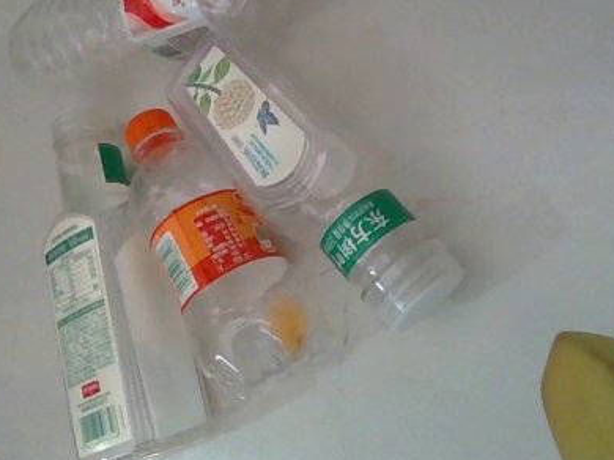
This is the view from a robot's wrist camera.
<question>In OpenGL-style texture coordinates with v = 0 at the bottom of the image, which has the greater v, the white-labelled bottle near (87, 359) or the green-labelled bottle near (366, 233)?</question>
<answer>the green-labelled bottle</answer>
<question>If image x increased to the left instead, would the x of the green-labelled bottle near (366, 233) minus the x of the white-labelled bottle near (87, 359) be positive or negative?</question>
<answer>negative</answer>
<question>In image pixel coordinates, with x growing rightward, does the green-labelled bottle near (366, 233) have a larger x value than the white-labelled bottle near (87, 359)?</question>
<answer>yes</answer>
